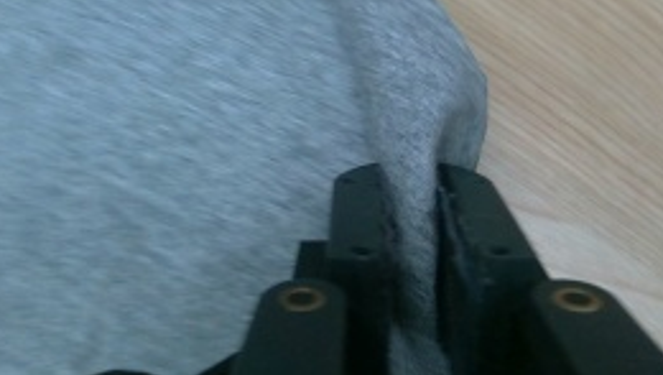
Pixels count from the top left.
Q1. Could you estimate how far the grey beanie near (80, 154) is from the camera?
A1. It's about 4.0 inches away.

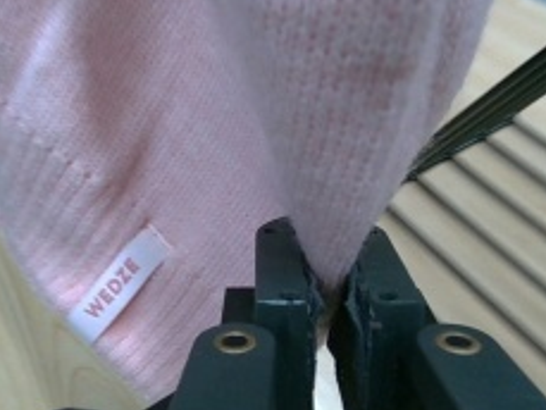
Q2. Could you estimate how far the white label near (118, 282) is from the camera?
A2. It's about 6.2 inches away.

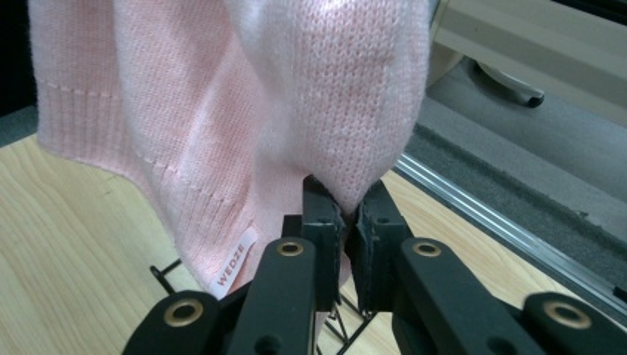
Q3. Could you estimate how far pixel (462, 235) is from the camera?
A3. It's about 15.9 inches away.

